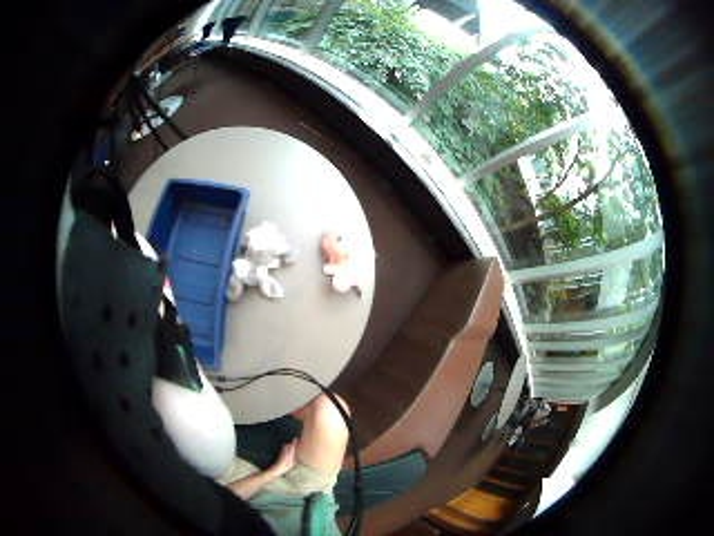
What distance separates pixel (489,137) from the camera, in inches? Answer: 32.3 inches
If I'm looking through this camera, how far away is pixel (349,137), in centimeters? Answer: 119.4 centimeters
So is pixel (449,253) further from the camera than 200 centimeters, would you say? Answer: no
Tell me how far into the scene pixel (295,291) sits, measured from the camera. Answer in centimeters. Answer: 42.2 centimeters
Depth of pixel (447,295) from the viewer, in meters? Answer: 1.013 meters
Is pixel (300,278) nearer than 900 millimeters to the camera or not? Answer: yes
